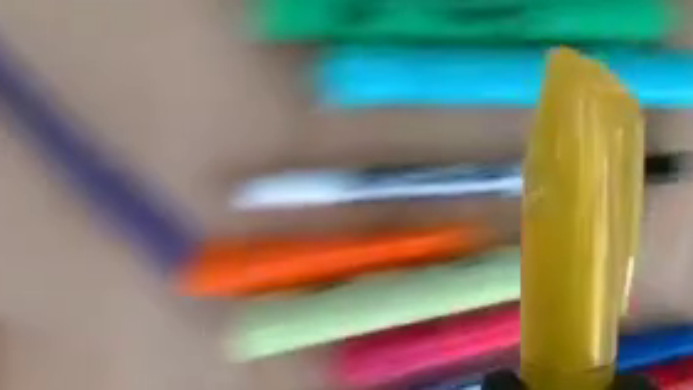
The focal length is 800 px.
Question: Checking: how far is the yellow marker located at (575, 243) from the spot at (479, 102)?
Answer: My estimate is 169 millimetres.

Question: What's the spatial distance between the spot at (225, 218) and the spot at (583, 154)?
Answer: About 179 millimetres.

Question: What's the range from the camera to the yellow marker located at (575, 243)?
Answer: I'd say 84 millimetres.

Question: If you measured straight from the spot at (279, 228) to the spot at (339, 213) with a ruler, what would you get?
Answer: Around 18 millimetres.

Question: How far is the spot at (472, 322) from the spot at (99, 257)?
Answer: It's about 113 millimetres.

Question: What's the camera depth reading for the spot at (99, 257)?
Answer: I'd estimate 252 millimetres.

